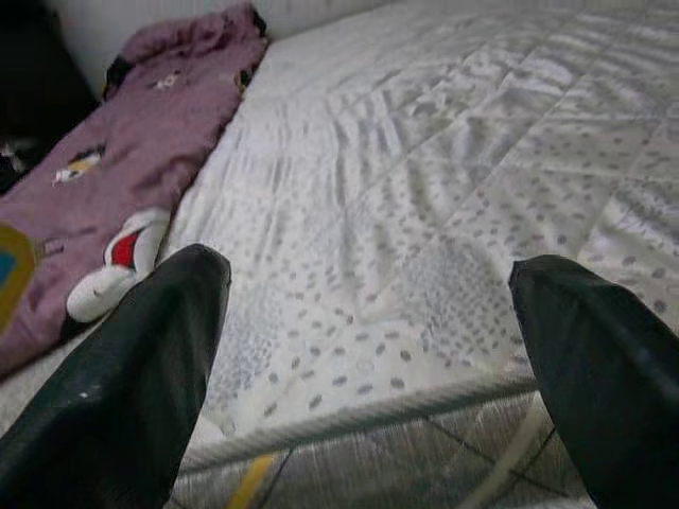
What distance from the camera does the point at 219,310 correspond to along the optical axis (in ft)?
0.31

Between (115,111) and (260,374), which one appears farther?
(115,111)

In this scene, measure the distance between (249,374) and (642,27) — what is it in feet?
2.05

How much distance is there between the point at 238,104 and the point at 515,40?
48.1 cm

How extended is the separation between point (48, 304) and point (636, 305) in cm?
40.5

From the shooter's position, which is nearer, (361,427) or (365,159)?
(361,427)

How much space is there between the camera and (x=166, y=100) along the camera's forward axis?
0.91 m

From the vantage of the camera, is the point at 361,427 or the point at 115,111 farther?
the point at 115,111

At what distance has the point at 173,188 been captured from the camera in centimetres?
52.4

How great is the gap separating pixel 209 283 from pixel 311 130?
1.723 feet

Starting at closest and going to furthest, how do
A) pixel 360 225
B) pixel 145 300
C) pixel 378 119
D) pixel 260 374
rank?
pixel 145 300, pixel 260 374, pixel 360 225, pixel 378 119

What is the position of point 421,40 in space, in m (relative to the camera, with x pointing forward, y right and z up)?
(0.805, 0.155, 0.393)

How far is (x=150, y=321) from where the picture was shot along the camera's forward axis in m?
0.07

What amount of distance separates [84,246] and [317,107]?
386 millimetres

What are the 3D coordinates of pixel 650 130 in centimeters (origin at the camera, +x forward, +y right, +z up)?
(34.9, 25.3, 9.7)

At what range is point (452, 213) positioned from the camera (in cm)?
33.8

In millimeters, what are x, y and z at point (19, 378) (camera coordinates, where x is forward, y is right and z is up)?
(328, -243, -97)

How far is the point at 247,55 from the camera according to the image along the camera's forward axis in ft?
3.45

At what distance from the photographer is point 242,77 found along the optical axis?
0.93 meters

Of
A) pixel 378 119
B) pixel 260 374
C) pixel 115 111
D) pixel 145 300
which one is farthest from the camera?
pixel 115 111

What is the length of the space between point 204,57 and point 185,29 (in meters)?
0.11

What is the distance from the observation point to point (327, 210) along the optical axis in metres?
0.40

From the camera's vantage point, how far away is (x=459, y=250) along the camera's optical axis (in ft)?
0.98
